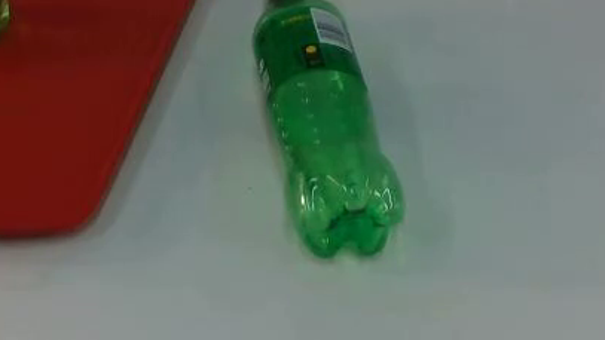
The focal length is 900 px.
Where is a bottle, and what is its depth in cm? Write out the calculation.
Position in the image: (344, 192)
Opposite edges: (273, 122), (366, 91)
Apparent size = √((366 − 273)² + (122 − 91)²) = 98 px
True size ≈ 5.5 cm
Depth = focal length × true size ÷ apparent size = 900 × 5.5 ÷ 98 = 50.5 cm
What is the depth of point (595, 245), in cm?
49.5
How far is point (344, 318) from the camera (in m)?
0.470
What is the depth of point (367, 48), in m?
0.610
